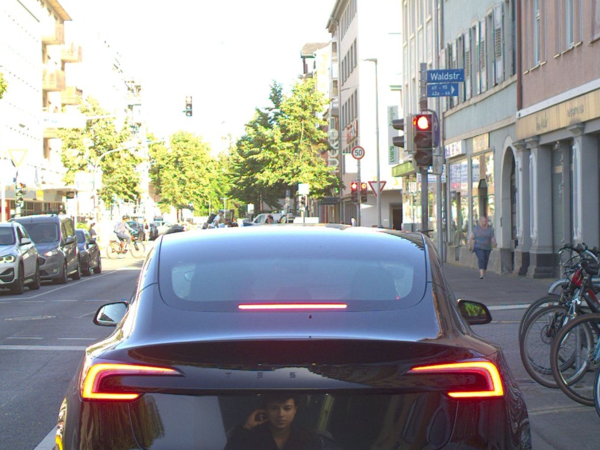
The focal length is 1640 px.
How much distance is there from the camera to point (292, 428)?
18.8 ft

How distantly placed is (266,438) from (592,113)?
90.3 ft

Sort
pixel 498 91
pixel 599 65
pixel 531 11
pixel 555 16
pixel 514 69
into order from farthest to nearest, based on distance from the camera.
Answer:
pixel 498 91 → pixel 514 69 → pixel 531 11 → pixel 555 16 → pixel 599 65

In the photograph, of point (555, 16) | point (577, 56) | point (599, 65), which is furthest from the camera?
point (555, 16)

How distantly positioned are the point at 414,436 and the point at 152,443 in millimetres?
941

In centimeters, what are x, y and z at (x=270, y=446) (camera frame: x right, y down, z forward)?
(-10, 77, 568)

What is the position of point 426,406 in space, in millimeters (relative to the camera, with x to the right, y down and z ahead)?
(443, 632, 5756)

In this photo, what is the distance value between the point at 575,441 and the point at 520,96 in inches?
1250

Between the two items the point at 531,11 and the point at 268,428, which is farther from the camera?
the point at 531,11

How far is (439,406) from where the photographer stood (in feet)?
19.0

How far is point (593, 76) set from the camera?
32802 mm

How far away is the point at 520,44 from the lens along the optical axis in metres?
42.2

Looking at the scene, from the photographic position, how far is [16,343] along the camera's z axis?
1956 cm

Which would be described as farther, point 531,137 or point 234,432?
point 531,137

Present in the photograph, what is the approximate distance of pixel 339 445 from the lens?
18.8 ft

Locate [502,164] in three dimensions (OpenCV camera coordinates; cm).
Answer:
(567, -169, 4592)

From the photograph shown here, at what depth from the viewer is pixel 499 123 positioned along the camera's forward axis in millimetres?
45895

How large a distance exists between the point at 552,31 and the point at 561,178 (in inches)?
137

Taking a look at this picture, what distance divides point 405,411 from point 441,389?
0.54ft

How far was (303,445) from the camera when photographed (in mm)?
5739

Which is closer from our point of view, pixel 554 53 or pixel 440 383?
pixel 440 383

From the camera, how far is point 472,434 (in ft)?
18.7

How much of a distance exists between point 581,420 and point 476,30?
1553 inches
